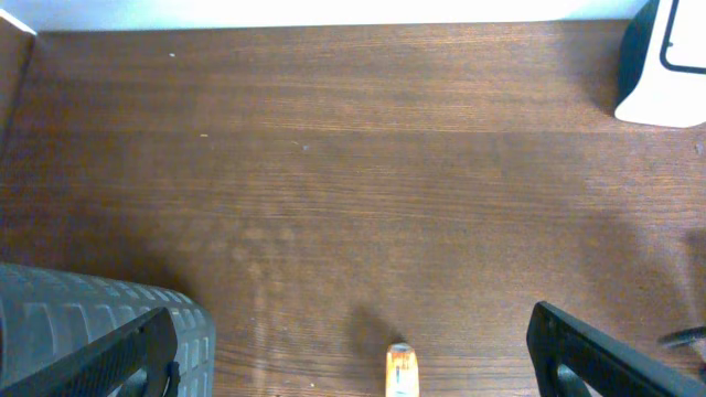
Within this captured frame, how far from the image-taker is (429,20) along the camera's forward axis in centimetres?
44.7

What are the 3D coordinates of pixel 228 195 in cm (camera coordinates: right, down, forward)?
(-14.4, -0.4, 41.4)

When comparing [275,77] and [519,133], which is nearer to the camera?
[519,133]

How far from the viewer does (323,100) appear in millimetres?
434

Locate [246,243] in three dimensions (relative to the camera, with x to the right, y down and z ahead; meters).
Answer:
(-0.119, 0.049, 0.399)

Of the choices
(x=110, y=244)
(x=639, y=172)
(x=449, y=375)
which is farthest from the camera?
(x=110, y=244)

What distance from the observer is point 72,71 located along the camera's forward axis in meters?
0.476

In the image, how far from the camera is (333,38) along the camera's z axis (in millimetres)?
454

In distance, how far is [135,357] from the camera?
79 mm

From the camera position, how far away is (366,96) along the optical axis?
43.0cm

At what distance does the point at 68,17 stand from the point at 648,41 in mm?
688

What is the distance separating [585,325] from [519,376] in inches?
12.64

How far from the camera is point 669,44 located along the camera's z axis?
338 millimetres

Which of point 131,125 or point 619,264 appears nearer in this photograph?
point 619,264

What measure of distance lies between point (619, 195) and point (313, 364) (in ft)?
1.205

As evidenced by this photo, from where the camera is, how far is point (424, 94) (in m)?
0.425

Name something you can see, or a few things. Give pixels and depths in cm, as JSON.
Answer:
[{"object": "carton", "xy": [402, 371], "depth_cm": 30.9}, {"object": "scanner", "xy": [667, 66], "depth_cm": 33.9}]

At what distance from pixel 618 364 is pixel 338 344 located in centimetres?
32.8
